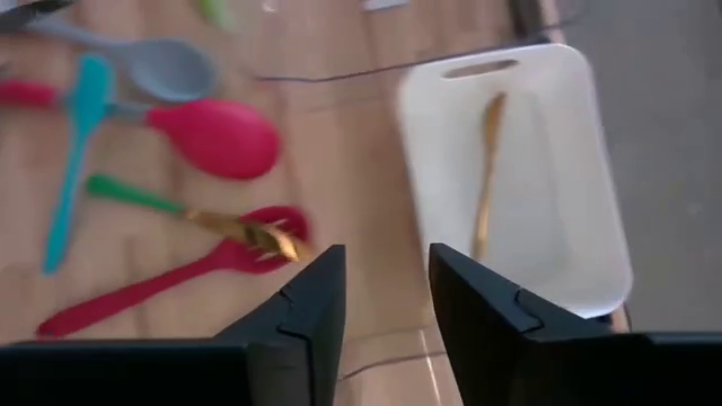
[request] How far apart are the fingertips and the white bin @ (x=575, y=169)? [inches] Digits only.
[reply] 10.2
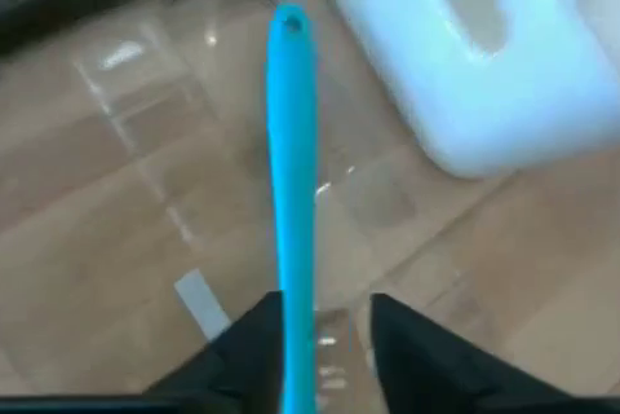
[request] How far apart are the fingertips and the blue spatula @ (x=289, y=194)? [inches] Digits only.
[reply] 2.0
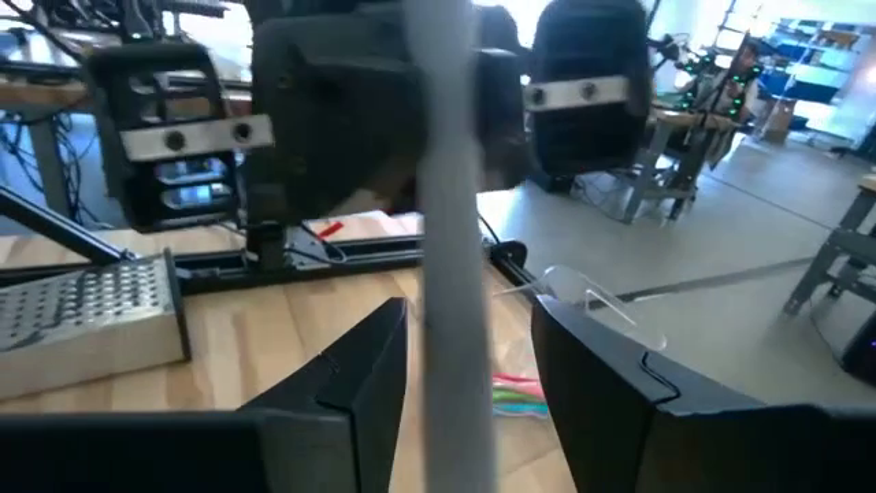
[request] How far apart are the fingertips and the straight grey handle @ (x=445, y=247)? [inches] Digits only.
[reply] 0.9
